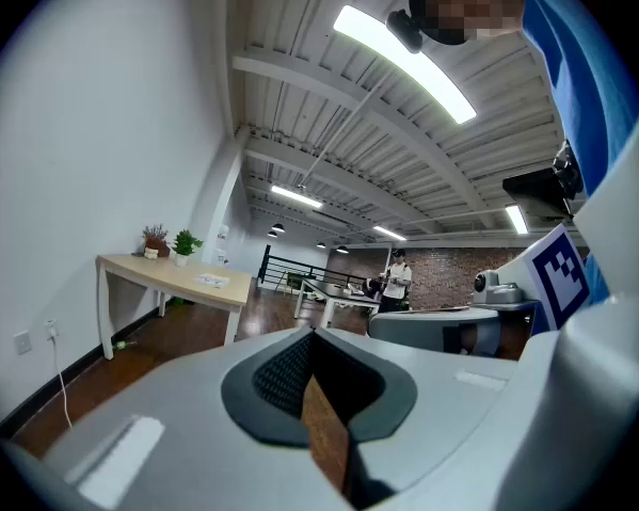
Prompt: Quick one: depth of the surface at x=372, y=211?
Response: Roughly 462.6 centimetres.

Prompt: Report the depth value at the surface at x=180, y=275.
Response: Roughly 81.8 centimetres.

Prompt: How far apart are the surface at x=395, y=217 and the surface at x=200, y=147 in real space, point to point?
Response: Roughly 483.3 centimetres.

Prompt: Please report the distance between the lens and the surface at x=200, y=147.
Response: Roughly 132.5 centimetres.

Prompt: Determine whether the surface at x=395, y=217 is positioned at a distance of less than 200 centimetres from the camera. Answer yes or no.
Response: No.

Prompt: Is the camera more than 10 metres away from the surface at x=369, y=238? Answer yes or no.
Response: No.

